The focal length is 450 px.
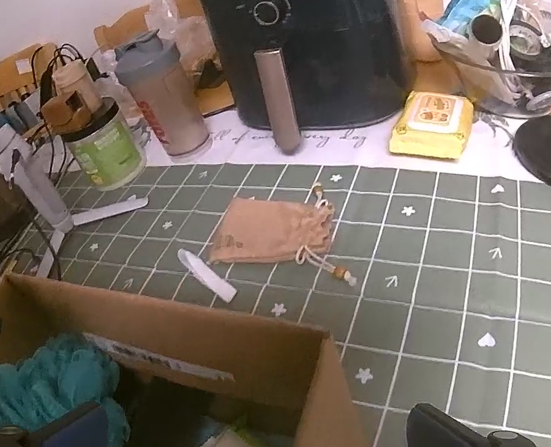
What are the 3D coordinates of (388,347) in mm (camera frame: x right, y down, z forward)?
(97, 103, 372)

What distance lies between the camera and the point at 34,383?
252 mm

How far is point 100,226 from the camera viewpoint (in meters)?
0.623

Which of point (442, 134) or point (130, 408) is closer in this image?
point (130, 408)

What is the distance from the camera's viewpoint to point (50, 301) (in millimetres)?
303

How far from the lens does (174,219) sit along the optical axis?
58.5 centimetres

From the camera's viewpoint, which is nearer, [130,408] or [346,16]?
[130,408]

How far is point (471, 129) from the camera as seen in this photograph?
54.3cm

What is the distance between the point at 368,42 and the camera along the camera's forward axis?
0.540 metres

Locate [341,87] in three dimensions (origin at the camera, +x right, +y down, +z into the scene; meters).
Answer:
(0.085, -0.179, 0.577)

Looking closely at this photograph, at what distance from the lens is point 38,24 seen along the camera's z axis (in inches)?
46.10

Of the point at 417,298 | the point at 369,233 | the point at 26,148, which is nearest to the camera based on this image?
the point at 417,298

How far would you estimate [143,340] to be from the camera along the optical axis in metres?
0.279

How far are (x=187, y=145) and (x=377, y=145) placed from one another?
0.901 ft

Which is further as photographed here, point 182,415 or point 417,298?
point 417,298

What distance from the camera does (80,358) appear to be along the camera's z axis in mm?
284

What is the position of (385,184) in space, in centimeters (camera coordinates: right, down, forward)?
(12.7, -4.7, 52.6)

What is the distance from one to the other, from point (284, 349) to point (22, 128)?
4.328 ft

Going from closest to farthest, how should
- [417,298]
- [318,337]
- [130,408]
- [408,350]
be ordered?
[318,337], [130,408], [408,350], [417,298]

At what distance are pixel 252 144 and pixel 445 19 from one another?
325 mm

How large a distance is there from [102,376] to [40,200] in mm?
366

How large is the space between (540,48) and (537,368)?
397 mm

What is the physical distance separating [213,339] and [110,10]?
3.633 feet
